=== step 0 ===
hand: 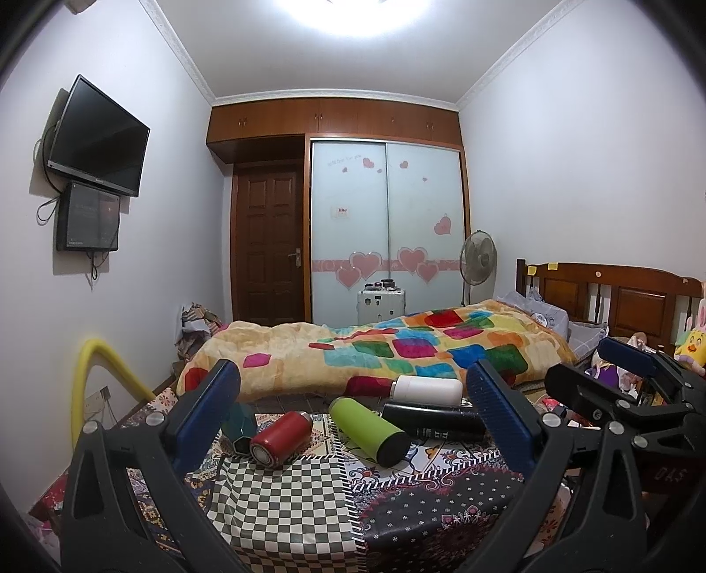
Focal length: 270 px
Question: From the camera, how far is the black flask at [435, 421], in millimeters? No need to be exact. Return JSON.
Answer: {"answer_mm": 397}

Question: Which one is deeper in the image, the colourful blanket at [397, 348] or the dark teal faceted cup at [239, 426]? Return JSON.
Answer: {"answer": "colourful blanket"}

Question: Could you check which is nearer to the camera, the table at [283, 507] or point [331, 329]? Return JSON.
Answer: {"answer": "table at [283, 507]"}

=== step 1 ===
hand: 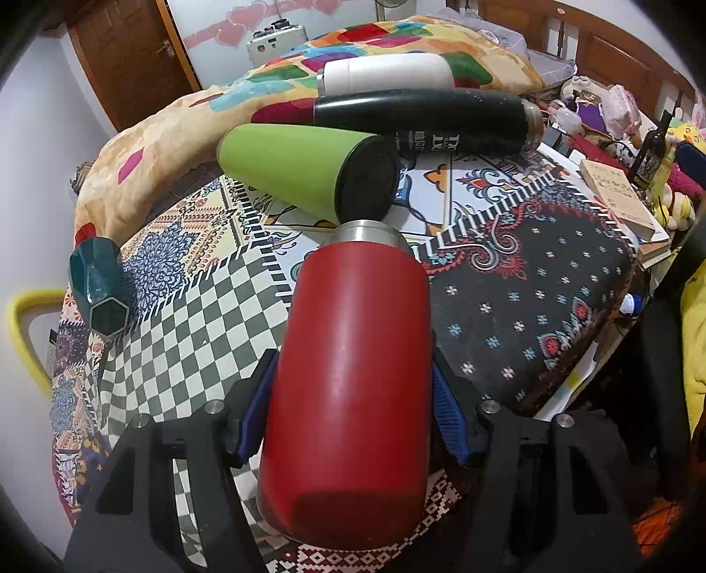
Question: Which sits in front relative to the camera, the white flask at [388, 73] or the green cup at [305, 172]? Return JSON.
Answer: {"answer": "green cup"}

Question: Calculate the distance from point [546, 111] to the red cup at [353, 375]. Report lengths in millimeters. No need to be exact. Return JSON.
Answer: {"answer_mm": 1022}

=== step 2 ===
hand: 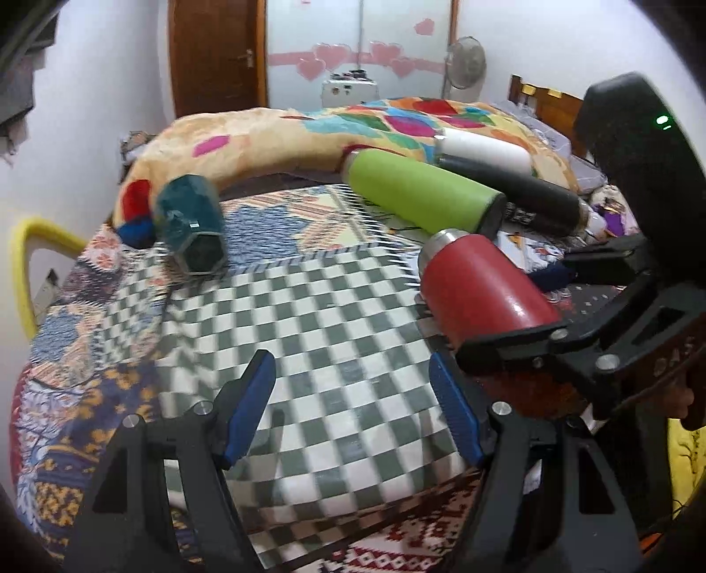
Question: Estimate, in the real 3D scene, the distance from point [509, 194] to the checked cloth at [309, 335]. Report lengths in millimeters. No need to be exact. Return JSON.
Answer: {"answer_mm": 253}

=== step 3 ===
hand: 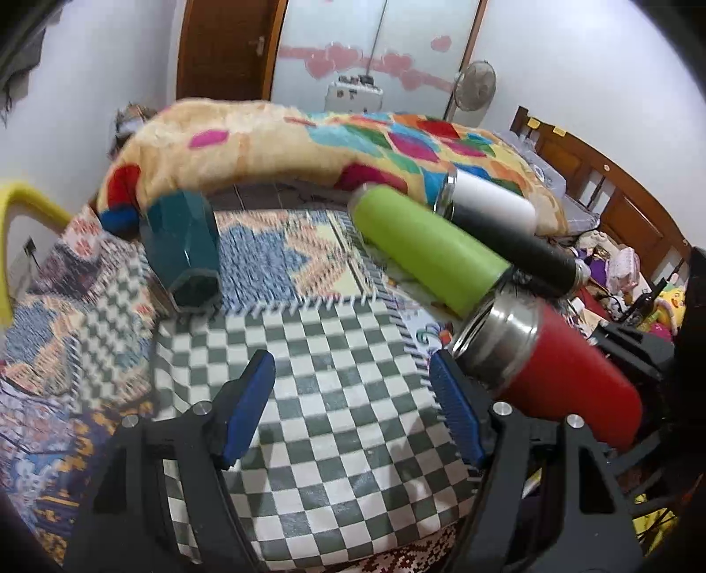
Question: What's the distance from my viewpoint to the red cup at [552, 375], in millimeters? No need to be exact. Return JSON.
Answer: {"answer_mm": 93}

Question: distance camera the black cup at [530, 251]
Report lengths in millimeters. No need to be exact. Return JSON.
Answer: {"answer_mm": 260}

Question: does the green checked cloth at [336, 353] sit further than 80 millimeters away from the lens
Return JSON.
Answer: {"answer": true}

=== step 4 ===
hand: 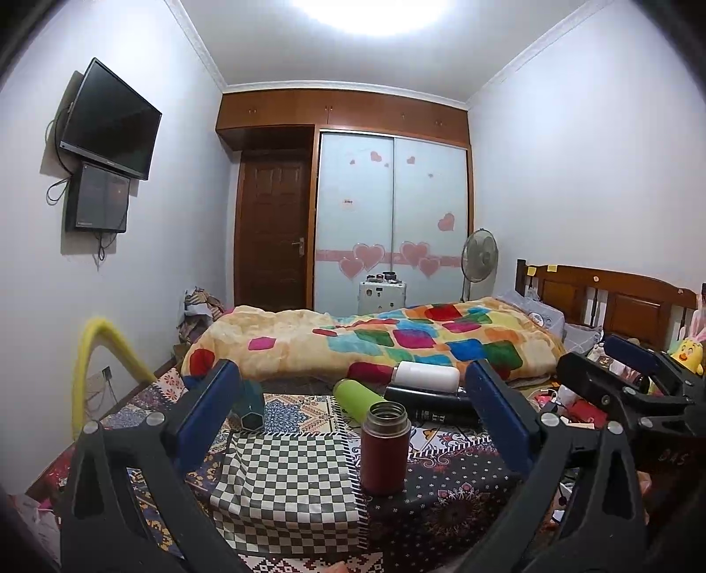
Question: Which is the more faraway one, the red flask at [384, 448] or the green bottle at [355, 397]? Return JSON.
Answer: {"answer": "green bottle"}

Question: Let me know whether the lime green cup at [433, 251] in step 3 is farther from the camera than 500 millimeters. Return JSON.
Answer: {"answer": false}

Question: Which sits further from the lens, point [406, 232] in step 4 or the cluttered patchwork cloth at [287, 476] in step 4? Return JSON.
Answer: {"answer": "point [406, 232] in step 4"}

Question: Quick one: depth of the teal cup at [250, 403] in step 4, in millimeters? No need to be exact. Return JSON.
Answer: {"answer_mm": 411}

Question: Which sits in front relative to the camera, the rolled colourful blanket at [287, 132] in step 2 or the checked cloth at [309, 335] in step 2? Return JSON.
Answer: {"answer": "checked cloth"}

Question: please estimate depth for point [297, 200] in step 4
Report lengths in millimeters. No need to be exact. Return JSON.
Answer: {"answer_mm": 2848}

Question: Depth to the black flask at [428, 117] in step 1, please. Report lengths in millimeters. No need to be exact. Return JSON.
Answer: {"answer_mm": 182}

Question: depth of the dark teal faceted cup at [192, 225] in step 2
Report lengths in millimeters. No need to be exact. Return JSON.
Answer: {"answer_mm": 179}

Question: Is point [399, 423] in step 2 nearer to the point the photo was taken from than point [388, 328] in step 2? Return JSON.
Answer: {"answer": true}

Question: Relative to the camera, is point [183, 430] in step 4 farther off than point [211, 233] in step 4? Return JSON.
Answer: {"answer": false}

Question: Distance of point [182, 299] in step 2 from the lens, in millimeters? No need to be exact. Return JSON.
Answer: {"answer_mm": 189}

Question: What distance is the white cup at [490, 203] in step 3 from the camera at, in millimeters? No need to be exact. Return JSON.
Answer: {"answer_mm": 298}

